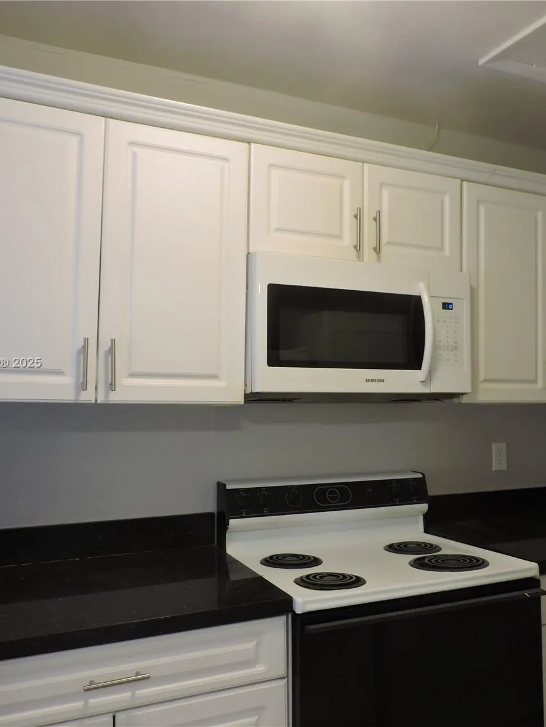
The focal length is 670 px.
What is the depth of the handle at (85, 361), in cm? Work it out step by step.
Edges: (85, 337), (84, 391)
True size ≈ 13.7 cm
Size in pixels = √((85 - 84)² + (391 - 337)²) = 54 px
Depth = focal length · true size / size in pixels = 670 · 13.7 / 54 = 170.0 cm
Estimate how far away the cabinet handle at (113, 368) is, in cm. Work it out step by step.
Edges: (112, 338), (112, 391)
True size ≈ 13.7 cm
Size in pixels = 391 - 338 = 53 px
Depth = focal length · true size / size in pixels = 670 · 13.7 / 53 = 173.2 cm
